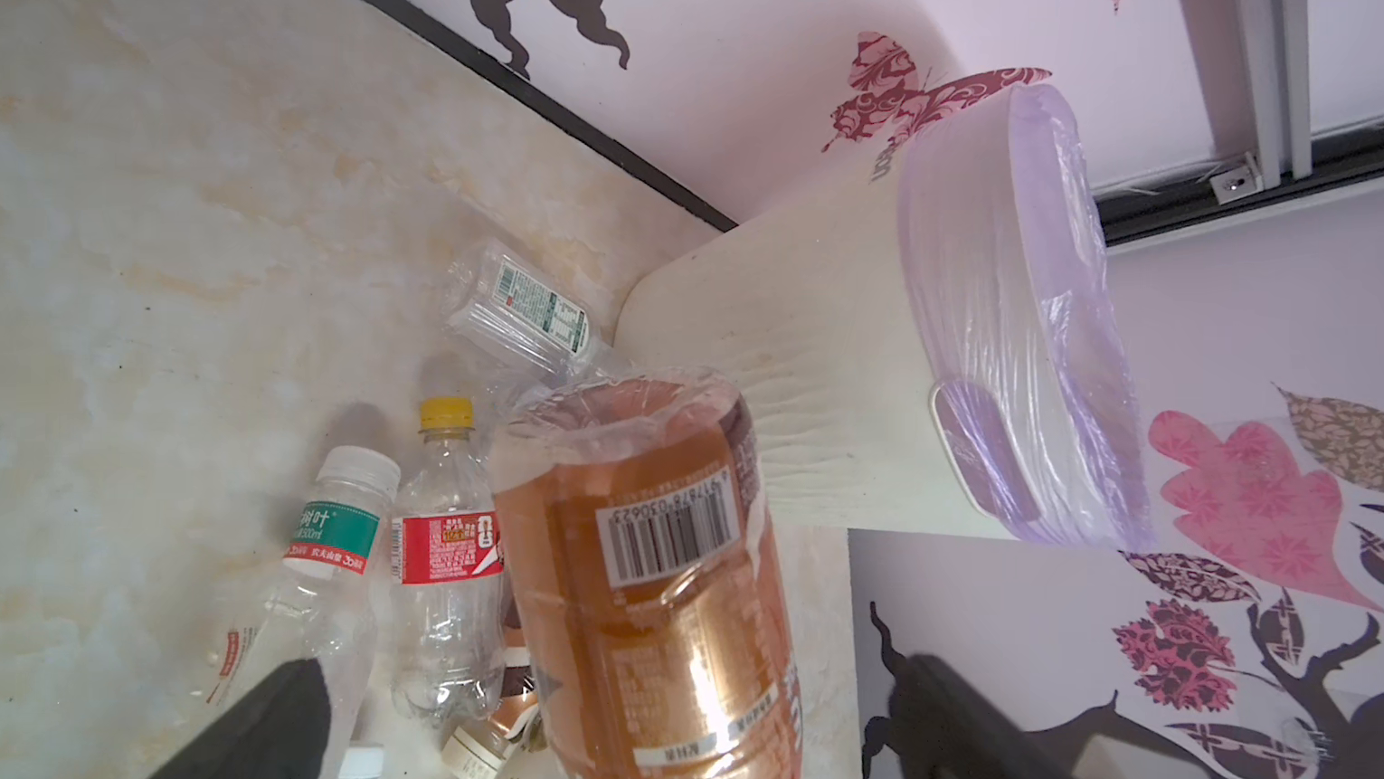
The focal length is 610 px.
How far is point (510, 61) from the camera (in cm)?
50.6
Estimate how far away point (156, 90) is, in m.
0.32
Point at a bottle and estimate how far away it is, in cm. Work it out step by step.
Location: (447, 559)
Opposite edges: (446, 397), (450, 717)
Span in the image = sqrt((450 - 446)^2 + (717 - 397)^2) = 320 px
Actual span: about 17.6 cm
Distance from the camera = focal length * actual span / span in the image = 610 * 17.6 / 320 = 33.5 cm
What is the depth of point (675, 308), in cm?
46.2
